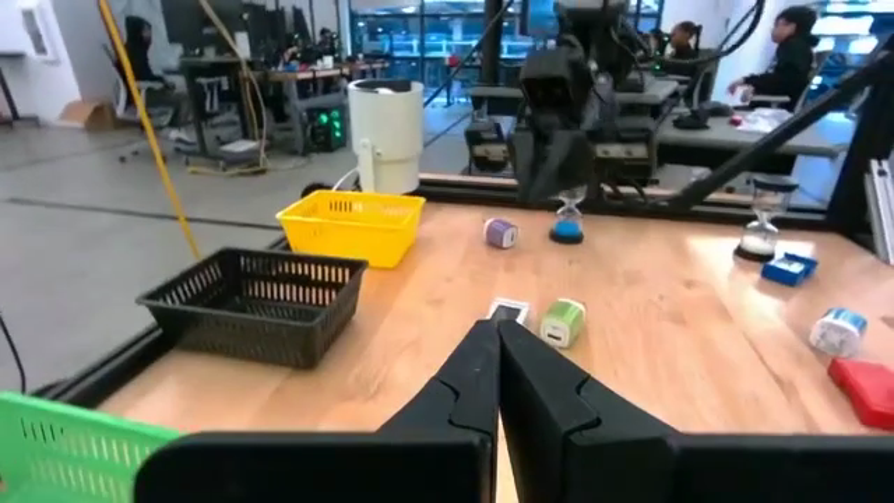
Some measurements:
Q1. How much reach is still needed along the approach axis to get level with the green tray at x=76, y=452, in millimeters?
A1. 89mm more.

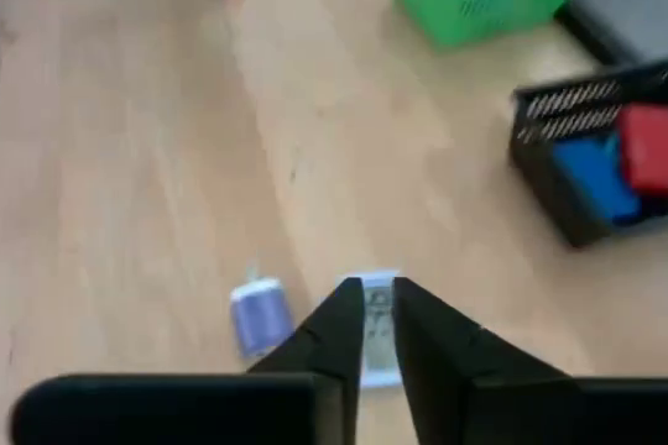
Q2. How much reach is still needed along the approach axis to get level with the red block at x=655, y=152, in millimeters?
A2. 168mm more.

